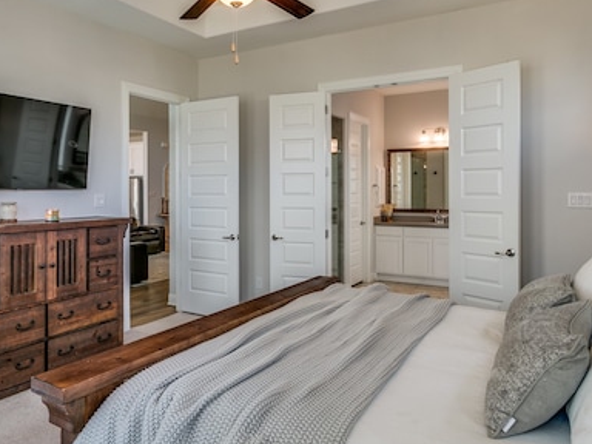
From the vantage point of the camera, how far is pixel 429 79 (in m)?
4.05

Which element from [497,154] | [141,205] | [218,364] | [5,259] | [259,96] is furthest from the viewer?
[141,205]

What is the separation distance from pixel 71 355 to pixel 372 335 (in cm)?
238

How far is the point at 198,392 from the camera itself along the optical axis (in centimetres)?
138

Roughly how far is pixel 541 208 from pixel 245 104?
9.68 ft

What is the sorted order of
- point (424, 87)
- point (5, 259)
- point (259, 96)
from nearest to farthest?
point (5, 259) → point (259, 96) → point (424, 87)

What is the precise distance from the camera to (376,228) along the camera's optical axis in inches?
264

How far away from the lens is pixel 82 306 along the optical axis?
131 inches

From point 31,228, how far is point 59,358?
0.95m

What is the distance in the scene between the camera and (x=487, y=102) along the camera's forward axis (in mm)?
3569

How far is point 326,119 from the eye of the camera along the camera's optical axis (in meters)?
4.37

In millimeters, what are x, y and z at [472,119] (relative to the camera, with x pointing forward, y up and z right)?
(3662, 808, 1363)

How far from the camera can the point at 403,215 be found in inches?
283

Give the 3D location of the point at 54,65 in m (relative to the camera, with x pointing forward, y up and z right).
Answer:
(3.56, 1.28, -1.97)

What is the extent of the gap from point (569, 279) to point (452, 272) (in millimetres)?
1643

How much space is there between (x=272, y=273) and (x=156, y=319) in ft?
4.17

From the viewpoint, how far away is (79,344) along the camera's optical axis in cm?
332

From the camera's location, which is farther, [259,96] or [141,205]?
[141,205]

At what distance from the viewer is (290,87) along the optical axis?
466 cm

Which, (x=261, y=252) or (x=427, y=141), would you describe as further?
(x=427, y=141)

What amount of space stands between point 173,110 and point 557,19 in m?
3.63

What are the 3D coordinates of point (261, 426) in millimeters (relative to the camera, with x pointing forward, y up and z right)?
(1268, -544, -97)

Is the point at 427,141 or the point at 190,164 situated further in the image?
the point at 427,141
